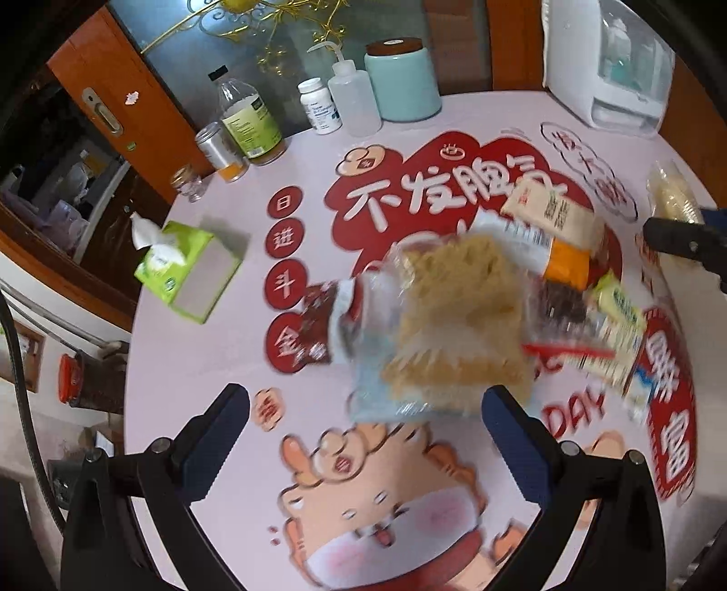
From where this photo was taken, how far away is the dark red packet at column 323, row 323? Around 24.6 centimeters
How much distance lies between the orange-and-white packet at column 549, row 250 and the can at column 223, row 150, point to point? Around 48.5 centimeters
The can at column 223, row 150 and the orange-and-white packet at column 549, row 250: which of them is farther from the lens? The can
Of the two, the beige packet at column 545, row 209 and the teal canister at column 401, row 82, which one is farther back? The teal canister
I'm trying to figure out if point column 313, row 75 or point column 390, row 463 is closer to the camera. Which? Point column 390, row 463
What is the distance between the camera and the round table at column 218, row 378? Around 27.0 centimeters
